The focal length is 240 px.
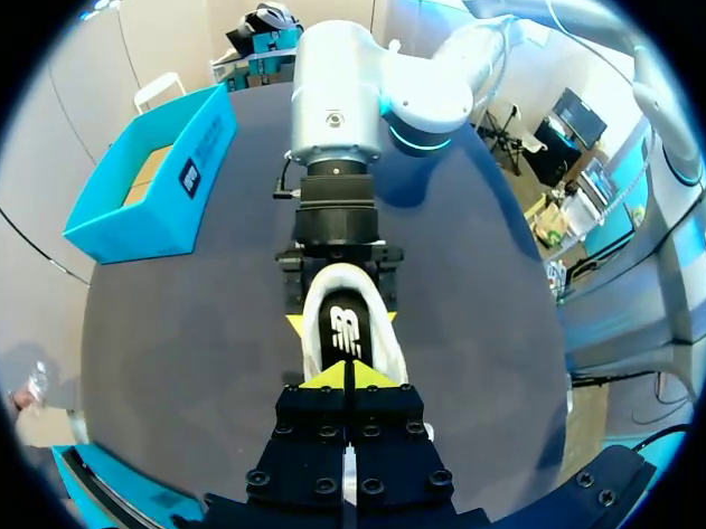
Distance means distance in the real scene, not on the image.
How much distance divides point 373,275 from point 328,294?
0.056 metres

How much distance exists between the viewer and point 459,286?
1.082ft

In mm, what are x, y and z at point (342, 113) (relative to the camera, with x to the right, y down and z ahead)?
(-9, -140, 188)

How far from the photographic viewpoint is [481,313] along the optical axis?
31.4cm

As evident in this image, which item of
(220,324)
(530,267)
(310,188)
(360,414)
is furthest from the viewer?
(530,267)

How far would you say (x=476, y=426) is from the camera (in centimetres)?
24.0

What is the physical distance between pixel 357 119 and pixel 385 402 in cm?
22.0

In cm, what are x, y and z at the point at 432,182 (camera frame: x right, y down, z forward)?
(15.2, -15.7, 41.8)

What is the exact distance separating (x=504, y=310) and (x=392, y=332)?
0.230 m

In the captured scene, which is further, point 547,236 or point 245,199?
point 547,236

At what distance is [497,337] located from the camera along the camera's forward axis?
0.298 m

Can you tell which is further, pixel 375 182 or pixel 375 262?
pixel 375 182

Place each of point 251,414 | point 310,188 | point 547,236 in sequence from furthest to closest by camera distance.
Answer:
point 547,236, point 251,414, point 310,188

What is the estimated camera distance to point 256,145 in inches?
17.35

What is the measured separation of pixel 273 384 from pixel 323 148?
0.271 meters

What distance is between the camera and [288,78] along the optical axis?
1.282 m

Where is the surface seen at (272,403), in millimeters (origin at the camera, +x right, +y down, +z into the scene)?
(-100, 172, 246)

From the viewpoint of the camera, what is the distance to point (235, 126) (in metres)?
0.459

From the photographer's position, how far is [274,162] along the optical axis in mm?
416

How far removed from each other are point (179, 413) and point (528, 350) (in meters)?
0.543

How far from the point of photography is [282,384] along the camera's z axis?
0.257 m

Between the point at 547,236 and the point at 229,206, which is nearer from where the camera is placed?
the point at 229,206

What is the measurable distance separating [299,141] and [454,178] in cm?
35.2
